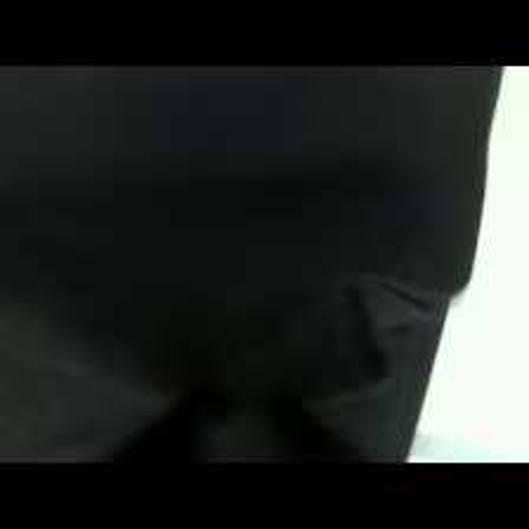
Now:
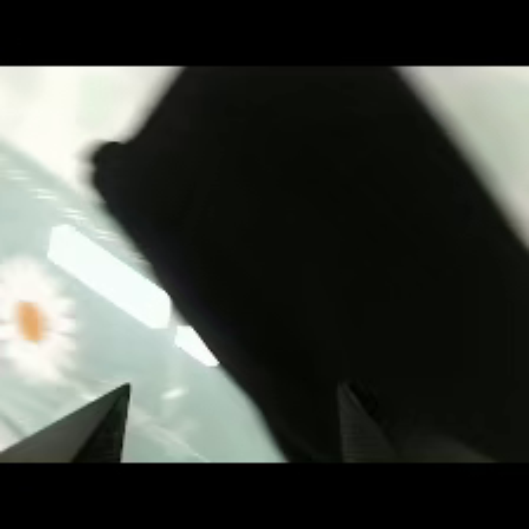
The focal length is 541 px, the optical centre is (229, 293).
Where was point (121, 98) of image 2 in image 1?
out of view
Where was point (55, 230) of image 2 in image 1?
out of view
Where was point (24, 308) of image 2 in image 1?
out of view
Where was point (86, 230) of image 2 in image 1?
out of view
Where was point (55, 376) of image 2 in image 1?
out of view
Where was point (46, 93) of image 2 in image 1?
out of view
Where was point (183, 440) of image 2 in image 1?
out of view
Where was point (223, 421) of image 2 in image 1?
out of view
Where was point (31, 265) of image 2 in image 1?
out of view
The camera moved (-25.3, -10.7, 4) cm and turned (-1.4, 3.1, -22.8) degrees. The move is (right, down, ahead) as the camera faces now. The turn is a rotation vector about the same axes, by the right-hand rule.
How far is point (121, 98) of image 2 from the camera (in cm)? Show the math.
In image 1: out of view, so can't triangulate
Depth ≈ 35.5 cm
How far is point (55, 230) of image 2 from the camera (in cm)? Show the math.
In image 1: out of view, so can't triangulate
Depth ≈ 43.5 cm
